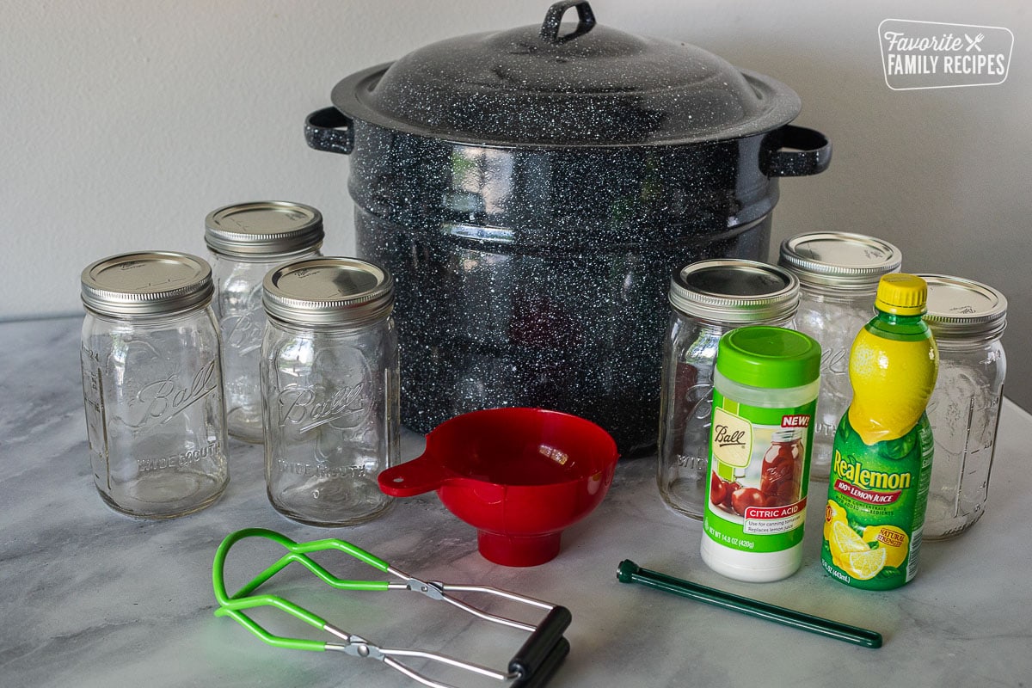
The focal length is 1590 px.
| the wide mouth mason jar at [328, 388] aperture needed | 9.6cm |
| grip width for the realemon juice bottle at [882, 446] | 6.2cm |
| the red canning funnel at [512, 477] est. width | 10.5cm |
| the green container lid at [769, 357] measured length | 6.5cm |
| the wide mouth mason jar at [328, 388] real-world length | 19.1cm |
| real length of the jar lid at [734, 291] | 8.8cm |
